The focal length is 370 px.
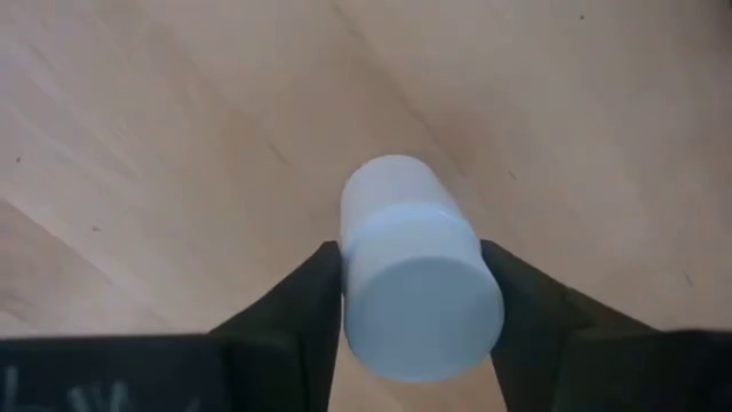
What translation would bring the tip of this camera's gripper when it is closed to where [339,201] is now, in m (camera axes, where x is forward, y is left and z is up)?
(0.038, 0.021, 0.020)

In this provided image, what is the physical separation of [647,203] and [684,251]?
31mm

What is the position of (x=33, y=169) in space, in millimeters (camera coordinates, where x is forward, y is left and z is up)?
(142, 129, 14)

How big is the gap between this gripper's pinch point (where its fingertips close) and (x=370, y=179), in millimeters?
36

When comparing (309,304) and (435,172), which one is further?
(435,172)

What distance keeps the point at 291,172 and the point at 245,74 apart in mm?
38

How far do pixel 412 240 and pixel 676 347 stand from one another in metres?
0.05

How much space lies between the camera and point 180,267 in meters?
0.16

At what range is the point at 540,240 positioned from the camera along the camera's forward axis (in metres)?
0.15

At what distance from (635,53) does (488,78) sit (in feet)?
0.17

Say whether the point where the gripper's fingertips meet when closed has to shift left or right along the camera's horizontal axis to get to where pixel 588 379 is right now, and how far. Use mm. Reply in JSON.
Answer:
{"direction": "right", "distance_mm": 20}

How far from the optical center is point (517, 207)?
148mm

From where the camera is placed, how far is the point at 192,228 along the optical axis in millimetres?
151

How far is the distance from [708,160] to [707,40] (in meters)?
0.04

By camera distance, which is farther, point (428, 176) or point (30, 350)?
point (428, 176)

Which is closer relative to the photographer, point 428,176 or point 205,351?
point 205,351

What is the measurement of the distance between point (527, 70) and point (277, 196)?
0.10 m

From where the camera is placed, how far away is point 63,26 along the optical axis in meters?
0.12

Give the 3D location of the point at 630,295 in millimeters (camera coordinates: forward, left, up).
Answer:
(163, -117, -40)

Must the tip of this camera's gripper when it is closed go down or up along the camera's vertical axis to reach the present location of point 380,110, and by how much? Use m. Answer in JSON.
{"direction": "up", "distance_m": 0.053}

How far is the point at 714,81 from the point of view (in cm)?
13.0

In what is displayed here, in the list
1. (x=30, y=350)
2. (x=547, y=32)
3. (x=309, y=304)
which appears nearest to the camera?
(x=30, y=350)

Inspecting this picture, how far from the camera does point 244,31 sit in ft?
0.41

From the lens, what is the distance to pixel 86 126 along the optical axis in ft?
0.45

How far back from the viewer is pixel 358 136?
137 mm

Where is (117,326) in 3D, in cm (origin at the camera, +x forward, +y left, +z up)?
(16.9, 11.5, -5.6)

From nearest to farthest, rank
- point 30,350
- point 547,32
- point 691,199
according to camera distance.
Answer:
1. point 30,350
2. point 547,32
3. point 691,199
